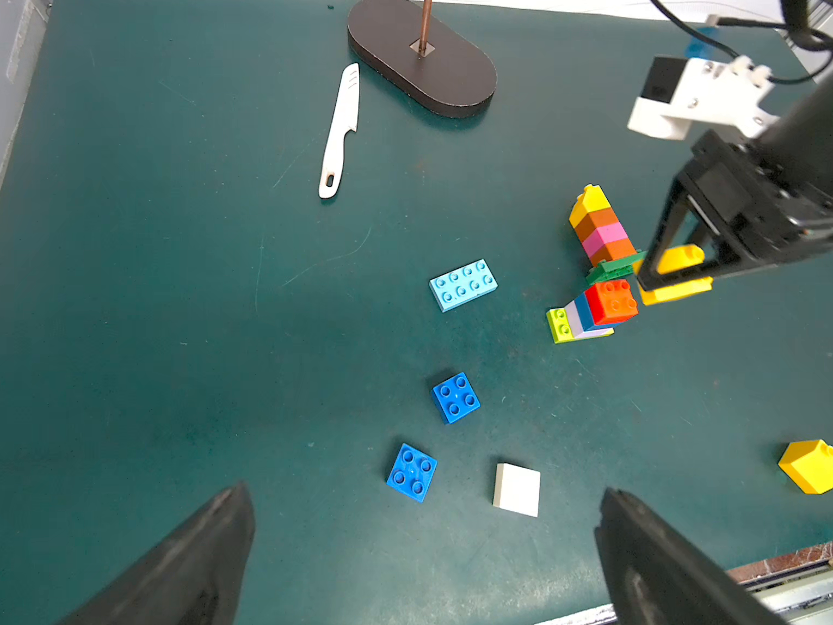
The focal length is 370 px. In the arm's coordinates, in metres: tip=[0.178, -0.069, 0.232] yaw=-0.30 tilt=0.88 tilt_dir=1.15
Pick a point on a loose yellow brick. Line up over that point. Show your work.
Loose yellow brick: at (814, 467)
Spot straight below the gripper: (387, 486)
Offset right in the picture ~ 0.385 m
Offset up in the picture ~ 0.012 m
Picture right, in the arm's axes = (cos(yaw), sin(yaw)) = (cos(-0.30), sin(-0.30)) = (0.955, -0.296)
Picture up, in the arm's axes = (-sin(yaw), cos(yaw)) = (0.296, 0.955)
Move = offset right * picture right + offset up * picture up = 0.385 * (0.955, -0.296) + 0.012 * (0.296, 0.955) = (0.371, -0.102) m
Goal = tip + move = (0.178, -0.069) + (0.371, -0.102) = (0.549, -0.171) m
Length of the move = sqrt(0.371**2 + (-0.102)**2) = 0.385 m
Lined up already (within 0.02 m)? 0.385 >= 0.02, so no
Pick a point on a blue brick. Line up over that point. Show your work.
Blue brick: at (412, 473)
Spot straight below the gripper: (387, 486)
Offset right in the picture ~ 0.019 m
Offset up in the picture ~ 0.009 m
Picture right, in the arm's axes = (cos(yaw), sin(yaw)) = (cos(-0.30), sin(-0.30)) = (0.955, -0.296)
Picture up, in the arm's axes = (-sin(yaw), cos(yaw)) = (0.296, 0.955)
Move = offset right * picture right + offset up * picture up = 0.019 * (0.955, -0.296) + 0.009 * (0.296, 0.955) = (0.021, 0.003) m
Goal = tip + move = (0.178, -0.069) + (0.021, 0.003) = (0.199, -0.066) m
Length of the move = sqrt(0.021**2 + 0.003**2) = 0.021 m
Lined up already (within 0.02 m)? 0.021 >= 0.02, so no
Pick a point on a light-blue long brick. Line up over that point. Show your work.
Light-blue long brick: at (463, 285)
Spot straight below the gripper: (387, 486)
Offset right in the picture ~ 0.068 m
Offset up in the picture ~ 0.172 m
Picture right, in the arm's axes = (cos(yaw), sin(yaw)) = (cos(-0.30), sin(-0.30)) = (0.955, -0.296)
Picture up, in the arm's axes = (-sin(yaw), cos(yaw)) = (0.296, 0.955)
Move = offset right * picture right + offset up * picture up = 0.068 * (0.955, -0.296) + 0.172 * (0.296, 0.955) = (0.116, 0.144) m
Goal = tip + move = (0.178, -0.069) + (0.116, 0.144) = (0.294, 0.075) m
Length of the move = sqrt(0.116**2 + 0.144**2) = 0.185 m
Lined up already (within 0.02 m)? 0.185 >= 0.02, so no
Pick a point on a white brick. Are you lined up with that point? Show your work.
White brick: at (516, 489)
Spot straight below the gripper: (387, 486)
Offset right in the picture ~ 0.104 m
Offset up in the picture ~ -0.002 m
Picture right, in the arm's axes = (cos(yaw), sin(yaw)) = (cos(-0.30), sin(-0.30)) = (0.955, -0.296)
Picture up, in the arm's axes = (-sin(yaw), cos(yaw)) = (0.296, 0.955)
Move = offset right * picture right + offset up * picture up = 0.104 * (0.955, -0.296) + (-0.002) * (0.296, 0.955) = (0.099, -0.033) m
Goal = tip + move = (0.178, -0.069) + (0.099, -0.033) = (0.277, -0.102) m
Length of the move = sqrt(0.099**2 + (-0.033)**2) = 0.104 m
Lined up (within 0.02 m)? 0.104 >= 0.02, so no
